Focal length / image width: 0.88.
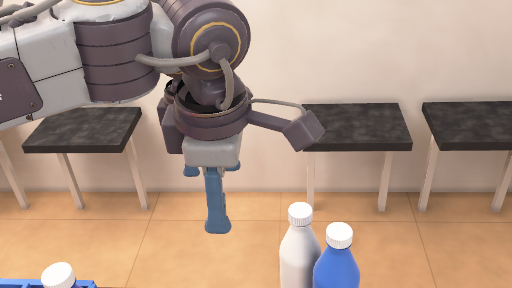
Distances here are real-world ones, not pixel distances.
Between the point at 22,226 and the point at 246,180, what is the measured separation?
1.065m

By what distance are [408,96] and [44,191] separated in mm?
1819

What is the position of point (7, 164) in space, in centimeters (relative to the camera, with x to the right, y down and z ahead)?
(-112.4, 9.3, 204.3)

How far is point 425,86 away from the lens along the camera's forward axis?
182.7 cm

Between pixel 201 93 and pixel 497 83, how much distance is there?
69.69 inches

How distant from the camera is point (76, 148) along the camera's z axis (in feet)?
5.780

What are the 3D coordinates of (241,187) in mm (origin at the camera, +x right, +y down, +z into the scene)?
(-71, 212, 2201)

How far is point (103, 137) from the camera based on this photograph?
178.6 centimetres

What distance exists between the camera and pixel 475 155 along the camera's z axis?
2003mm

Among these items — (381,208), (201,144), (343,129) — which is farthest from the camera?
(381,208)

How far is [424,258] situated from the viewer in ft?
5.966

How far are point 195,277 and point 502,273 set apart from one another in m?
1.193

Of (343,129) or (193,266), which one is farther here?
(193,266)

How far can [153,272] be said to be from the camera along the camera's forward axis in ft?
6.030

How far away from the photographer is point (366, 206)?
208.3 cm

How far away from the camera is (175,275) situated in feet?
5.968

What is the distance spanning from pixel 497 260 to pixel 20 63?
6.357 feet

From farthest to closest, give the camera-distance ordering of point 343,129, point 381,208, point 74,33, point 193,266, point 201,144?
point 381,208 → point 193,266 → point 343,129 → point 201,144 → point 74,33

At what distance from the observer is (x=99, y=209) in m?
2.170

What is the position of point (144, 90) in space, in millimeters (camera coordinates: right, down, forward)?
(-81, -39, 328)

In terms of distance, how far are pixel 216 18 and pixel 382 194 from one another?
1802mm

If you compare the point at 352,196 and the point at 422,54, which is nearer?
the point at 422,54
